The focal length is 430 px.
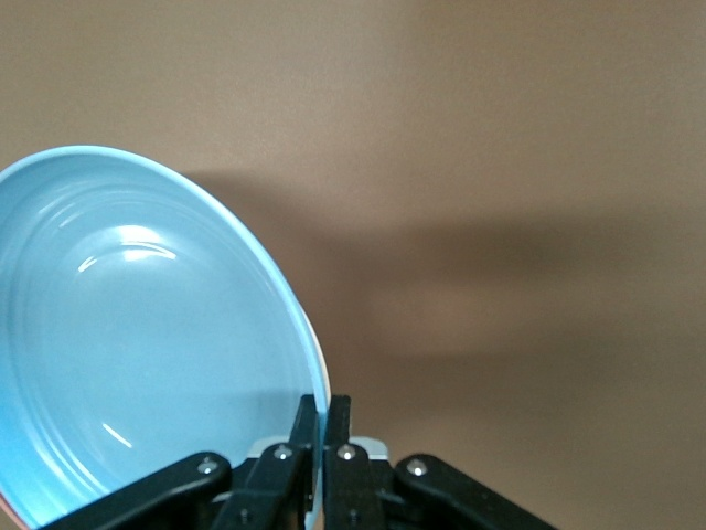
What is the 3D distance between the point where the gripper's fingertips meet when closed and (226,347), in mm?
60

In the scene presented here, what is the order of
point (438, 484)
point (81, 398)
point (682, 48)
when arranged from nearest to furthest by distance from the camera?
point (438, 484), point (682, 48), point (81, 398)

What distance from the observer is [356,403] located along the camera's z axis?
0.23 m

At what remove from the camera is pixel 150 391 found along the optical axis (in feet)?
0.66

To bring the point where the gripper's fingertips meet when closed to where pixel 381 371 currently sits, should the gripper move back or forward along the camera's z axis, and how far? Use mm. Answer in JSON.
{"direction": "forward", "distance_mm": 61}

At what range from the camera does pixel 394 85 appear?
0.649 ft

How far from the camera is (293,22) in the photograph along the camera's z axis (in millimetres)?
198

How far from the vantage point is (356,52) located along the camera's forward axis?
0.646 ft

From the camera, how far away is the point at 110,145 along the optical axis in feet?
0.72

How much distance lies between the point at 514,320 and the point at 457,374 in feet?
0.13

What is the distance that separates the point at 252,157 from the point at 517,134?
5.01 inches

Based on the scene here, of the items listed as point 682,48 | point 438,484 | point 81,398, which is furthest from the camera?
point 81,398

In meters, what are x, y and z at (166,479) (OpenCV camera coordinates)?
(-0.047, 0.052, 0.104)

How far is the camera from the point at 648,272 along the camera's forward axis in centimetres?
20.0

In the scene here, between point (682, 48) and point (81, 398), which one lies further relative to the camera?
point (81, 398)

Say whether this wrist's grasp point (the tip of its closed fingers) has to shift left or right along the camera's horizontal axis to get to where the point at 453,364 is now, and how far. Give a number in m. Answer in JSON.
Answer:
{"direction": "right", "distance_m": 0.061}

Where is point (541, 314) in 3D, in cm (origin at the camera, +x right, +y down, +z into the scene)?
(9.1, 2.3, 21.0)

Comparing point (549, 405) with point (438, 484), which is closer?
point (438, 484)

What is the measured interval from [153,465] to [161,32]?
0.20m

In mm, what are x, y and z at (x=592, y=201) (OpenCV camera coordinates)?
(110, -30, 197)

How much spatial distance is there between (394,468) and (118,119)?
0.21 metres

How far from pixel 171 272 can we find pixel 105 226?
33 mm

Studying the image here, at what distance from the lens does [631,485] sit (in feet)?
0.72

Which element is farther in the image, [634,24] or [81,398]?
[81,398]

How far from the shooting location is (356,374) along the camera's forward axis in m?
0.23

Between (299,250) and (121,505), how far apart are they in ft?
0.46

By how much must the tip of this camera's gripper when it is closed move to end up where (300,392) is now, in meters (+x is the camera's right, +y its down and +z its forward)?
(-0.012, -0.008, 0.012)
